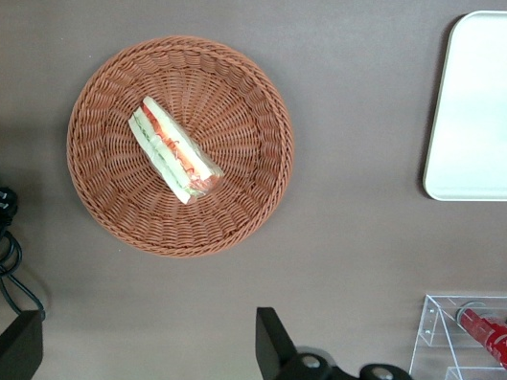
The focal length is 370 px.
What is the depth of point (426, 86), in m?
0.52
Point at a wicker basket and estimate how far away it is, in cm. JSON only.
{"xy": [218, 94], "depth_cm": 50.1}
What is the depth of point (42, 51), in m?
0.50
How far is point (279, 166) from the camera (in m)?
0.49
